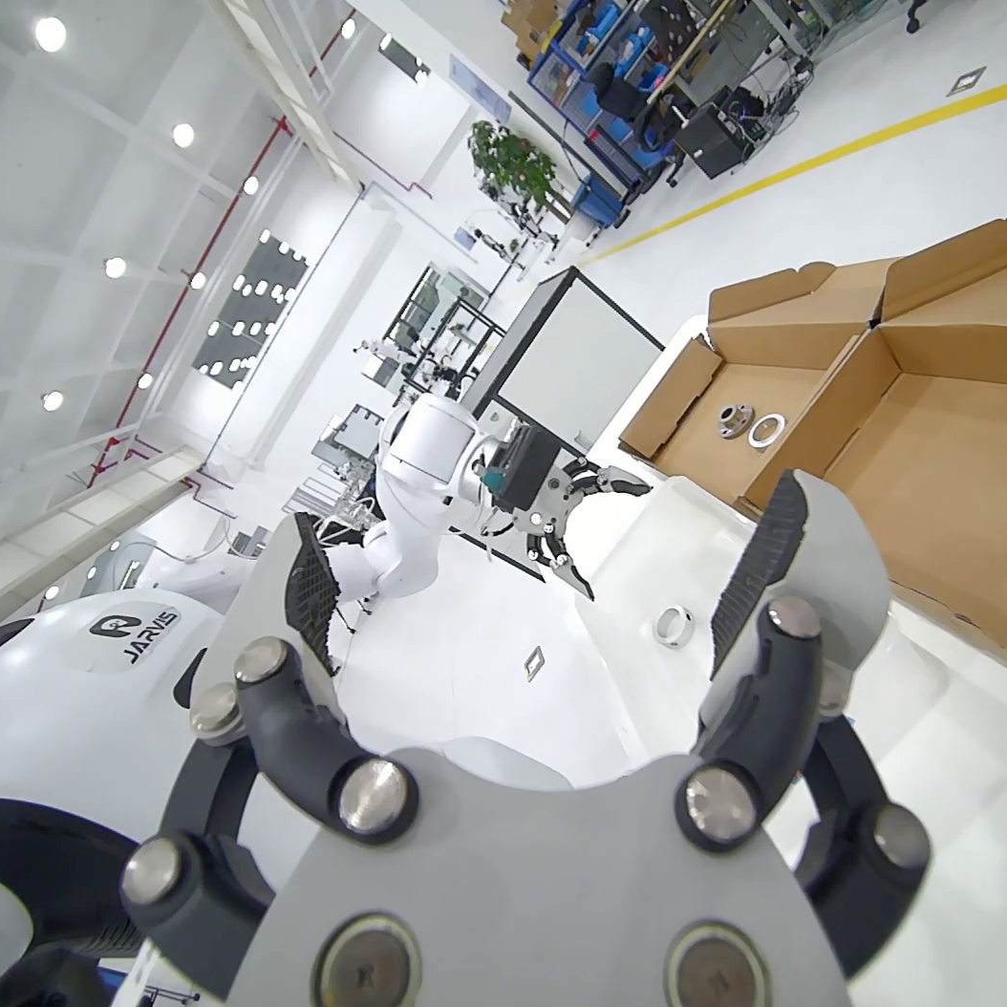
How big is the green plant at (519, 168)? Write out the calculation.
Real span: about 91.9 cm
Endpoints: (471, 153), (552, 179)
Span in the image = sqrt((552 - 471)^2 + (179 - 153)^2) = 85 px
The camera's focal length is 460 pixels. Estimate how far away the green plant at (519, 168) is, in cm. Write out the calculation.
Distance from the camera = focal length * real span / span in the image = 460 * 91.9 / 85 = 497.3 cm
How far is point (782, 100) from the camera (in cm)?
311.5
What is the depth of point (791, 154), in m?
2.717
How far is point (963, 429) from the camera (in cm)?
37.4
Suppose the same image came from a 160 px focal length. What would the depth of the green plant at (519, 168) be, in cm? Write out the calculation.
Distance from the camera = focal length * real span / span in the image = 160 * 91.9 / 85 = 173.0 cm
